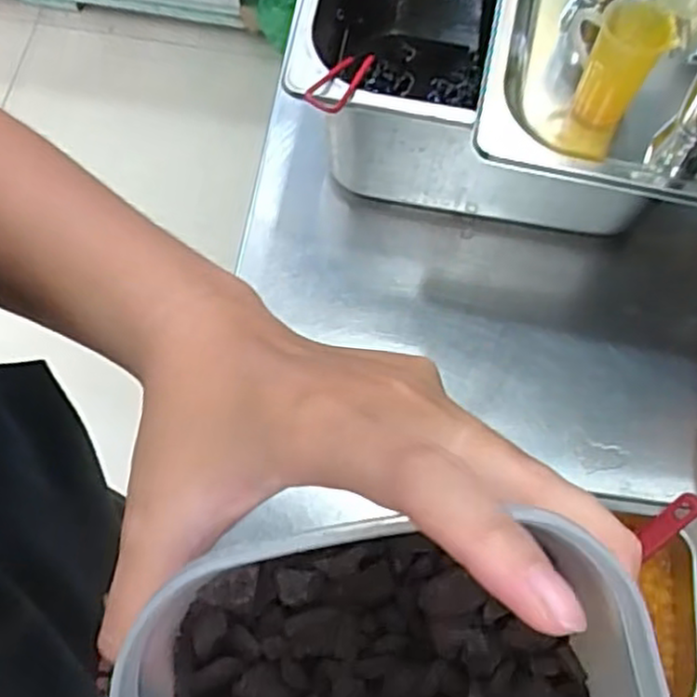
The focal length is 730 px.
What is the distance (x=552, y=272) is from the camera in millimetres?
622

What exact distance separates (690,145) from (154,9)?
62.27 inches

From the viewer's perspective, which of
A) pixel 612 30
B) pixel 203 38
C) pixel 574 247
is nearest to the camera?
pixel 612 30

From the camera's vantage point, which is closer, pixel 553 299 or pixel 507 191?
pixel 507 191

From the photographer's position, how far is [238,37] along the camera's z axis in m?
1.73

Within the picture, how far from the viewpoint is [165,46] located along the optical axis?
1798 millimetres

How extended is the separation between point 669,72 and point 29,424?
0.49 meters

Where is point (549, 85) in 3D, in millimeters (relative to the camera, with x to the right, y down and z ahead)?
(148, -193, 540)

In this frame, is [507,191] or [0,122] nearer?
[0,122]

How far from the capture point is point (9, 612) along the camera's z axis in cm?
21.5

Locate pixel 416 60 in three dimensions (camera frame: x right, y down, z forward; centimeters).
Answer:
(5.7, -23.9, 61.4)

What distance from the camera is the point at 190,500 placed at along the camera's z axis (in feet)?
0.64

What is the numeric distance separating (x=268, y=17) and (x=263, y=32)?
0.04 metres

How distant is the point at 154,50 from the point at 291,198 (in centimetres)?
130.1

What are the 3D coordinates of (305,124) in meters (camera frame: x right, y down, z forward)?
(-0.038, -0.198, 0.656)

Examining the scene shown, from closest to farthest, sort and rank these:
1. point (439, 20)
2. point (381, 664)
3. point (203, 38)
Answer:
point (381, 664) < point (439, 20) < point (203, 38)

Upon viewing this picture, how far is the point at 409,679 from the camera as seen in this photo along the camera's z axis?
0.18m

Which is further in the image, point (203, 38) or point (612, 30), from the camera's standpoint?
point (203, 38)

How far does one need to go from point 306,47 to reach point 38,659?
0.41 m

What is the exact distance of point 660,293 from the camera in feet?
2.05

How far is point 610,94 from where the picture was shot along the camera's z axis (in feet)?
1.50

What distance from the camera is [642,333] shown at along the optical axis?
24.59 inches

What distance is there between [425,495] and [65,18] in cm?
195.4
